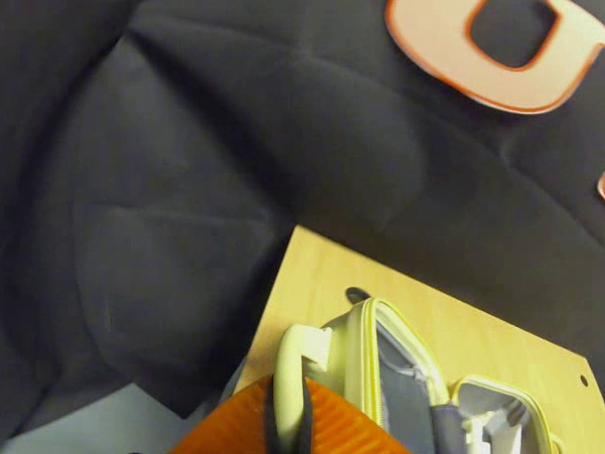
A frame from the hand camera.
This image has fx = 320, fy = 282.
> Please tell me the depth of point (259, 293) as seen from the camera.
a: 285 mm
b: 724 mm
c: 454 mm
b
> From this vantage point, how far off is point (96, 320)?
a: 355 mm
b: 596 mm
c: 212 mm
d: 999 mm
b
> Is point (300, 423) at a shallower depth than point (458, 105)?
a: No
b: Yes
b
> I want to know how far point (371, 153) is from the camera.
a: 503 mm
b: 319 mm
a
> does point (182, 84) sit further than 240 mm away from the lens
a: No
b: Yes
b
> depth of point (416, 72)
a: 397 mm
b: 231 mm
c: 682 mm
a
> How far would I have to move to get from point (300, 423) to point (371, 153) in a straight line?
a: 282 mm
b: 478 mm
b
